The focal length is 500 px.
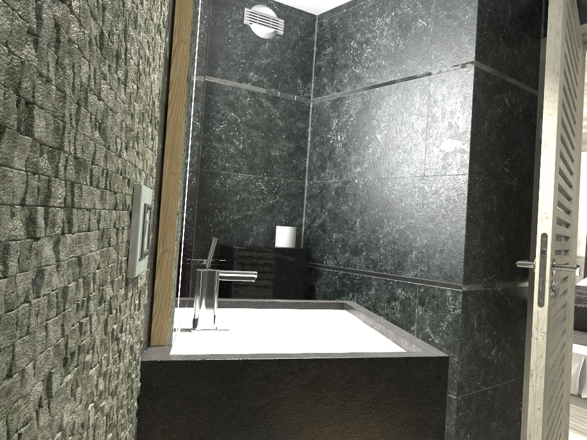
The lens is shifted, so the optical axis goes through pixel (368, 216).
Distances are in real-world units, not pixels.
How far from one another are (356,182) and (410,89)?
25.7 inches

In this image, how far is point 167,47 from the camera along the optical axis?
997 millimetres

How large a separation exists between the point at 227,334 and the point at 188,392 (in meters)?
0.36

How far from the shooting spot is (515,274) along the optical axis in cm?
282

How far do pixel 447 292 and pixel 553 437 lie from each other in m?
0.79

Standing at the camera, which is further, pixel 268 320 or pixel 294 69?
pixel 294 69

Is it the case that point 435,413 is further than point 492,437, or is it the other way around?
point 492,437

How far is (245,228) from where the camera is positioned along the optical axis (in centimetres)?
321

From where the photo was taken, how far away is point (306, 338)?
1747 millimetres

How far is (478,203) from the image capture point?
256cm

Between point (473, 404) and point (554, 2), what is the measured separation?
6.22ft

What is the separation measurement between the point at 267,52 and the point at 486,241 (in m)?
1.88

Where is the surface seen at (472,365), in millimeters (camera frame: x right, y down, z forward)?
(528, 758, 2547)

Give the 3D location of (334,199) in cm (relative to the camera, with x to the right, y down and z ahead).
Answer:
(-22, -11, 323)

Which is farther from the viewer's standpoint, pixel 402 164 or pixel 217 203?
pixel 217 203

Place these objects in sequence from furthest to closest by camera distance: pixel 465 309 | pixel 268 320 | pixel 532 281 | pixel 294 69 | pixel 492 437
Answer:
1. pixel 294 69
2. pixel 532 281
3. pixel 492 437
4. pixel 465 309
5. pixel 268 320

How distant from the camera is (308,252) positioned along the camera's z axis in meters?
3.39

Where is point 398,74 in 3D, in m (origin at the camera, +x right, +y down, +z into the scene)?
(0.17, -0.82, 2.89)

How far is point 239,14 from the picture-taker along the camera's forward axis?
3176mm

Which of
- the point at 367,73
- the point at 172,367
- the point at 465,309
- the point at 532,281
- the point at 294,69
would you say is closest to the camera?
the point at 172,367

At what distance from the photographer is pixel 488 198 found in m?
2.62

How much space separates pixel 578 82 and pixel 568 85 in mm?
478

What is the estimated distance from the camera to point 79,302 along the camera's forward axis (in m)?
0.44
